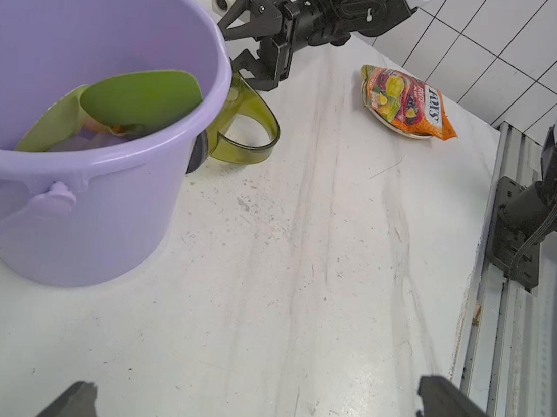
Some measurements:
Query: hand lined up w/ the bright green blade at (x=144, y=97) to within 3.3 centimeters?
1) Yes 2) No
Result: 2
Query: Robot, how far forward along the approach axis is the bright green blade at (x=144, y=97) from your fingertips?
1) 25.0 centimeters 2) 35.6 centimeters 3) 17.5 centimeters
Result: 3
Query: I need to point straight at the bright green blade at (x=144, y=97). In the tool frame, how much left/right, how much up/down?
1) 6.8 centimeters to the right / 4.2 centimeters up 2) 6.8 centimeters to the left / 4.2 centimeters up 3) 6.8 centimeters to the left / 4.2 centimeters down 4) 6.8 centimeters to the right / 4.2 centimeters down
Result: 2
